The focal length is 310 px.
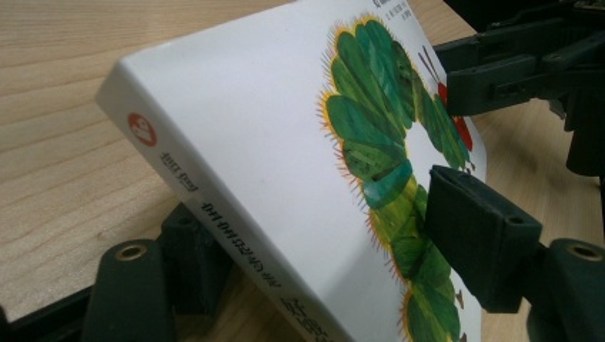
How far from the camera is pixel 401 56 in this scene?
0.138 metres

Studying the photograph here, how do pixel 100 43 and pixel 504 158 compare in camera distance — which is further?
pixel 504 158

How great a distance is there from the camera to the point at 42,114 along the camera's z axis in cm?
9.6

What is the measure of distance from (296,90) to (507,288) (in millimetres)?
64

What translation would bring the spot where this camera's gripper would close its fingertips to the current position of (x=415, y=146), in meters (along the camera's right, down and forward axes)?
(0.034, -0.016, 0.008)

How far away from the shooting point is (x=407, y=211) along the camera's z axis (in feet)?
0.294

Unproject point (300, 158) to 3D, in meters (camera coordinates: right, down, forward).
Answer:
(0.000, -0.002, 0.065)

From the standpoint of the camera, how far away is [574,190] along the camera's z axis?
0.890 feet

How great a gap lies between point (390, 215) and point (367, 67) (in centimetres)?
4.8

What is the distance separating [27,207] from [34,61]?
0.055 metres

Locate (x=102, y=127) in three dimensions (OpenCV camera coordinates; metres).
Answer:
(-0.067, -0.014, 0.103)

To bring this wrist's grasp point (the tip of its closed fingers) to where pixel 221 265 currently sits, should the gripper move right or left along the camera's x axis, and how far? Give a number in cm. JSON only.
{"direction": "left", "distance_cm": 3.0}

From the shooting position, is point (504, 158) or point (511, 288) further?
point (504, 158)

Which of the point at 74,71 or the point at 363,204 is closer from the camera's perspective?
the point at 363,204

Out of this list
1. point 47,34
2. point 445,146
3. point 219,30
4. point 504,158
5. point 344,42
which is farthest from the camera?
point 504,158

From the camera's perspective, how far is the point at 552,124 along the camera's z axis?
1.157 ft

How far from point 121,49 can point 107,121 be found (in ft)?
0.127

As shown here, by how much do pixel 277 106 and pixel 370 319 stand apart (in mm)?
50

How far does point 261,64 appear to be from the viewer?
0.214 feet

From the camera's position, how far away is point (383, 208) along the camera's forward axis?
0.081 m

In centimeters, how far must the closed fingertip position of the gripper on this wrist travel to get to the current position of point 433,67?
10.5

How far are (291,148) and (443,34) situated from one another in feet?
1.148

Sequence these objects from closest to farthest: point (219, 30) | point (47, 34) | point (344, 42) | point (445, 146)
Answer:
1. point (219, 30)
2. point (344, 42)
3. point (47, 34)
4. point (445, 146)

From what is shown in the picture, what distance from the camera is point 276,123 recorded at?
64 millimetres

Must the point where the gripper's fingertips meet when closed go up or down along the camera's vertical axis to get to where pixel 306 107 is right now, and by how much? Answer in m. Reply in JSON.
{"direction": "up", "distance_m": 0.021}

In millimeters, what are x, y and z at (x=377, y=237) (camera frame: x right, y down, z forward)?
(19, 16, 76)

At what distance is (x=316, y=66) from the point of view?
7.8 cm
